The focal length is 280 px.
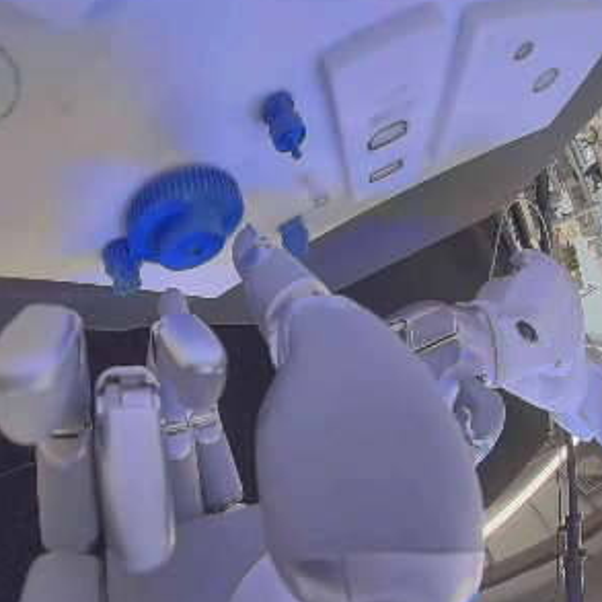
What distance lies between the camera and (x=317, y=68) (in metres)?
0.10

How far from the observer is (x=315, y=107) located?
0.11 m

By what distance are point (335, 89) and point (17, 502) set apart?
2.378 ft

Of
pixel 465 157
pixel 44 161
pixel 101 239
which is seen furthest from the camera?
pixel 465 157

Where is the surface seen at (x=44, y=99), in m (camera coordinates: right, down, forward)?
(-0.068, -0.050, 0.049)

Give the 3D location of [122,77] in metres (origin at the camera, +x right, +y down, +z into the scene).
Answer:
(-0.049, -0.055, 0.061)

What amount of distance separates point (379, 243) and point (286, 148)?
30.7 centimetres

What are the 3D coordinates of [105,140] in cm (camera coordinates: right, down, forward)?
(-6.4, -4.7, 7.5)

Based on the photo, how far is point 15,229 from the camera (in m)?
0.07

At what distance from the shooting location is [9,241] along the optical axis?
75 mm

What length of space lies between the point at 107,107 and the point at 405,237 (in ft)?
1.38

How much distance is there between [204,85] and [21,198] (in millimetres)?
76

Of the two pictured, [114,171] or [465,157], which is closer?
[114,171]

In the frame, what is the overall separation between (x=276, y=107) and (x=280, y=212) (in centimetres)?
9.1

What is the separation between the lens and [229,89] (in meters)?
0.09

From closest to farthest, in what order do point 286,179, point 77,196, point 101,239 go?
1. point 77,196
2. point 101,239
3. point 286,179

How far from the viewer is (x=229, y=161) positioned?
121 mm

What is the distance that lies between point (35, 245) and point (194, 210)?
78 millimetres

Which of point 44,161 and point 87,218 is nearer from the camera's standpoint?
point 44,161

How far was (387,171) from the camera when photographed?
181mm

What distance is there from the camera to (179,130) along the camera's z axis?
0.299 feet

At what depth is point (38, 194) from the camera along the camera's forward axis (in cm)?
7.1
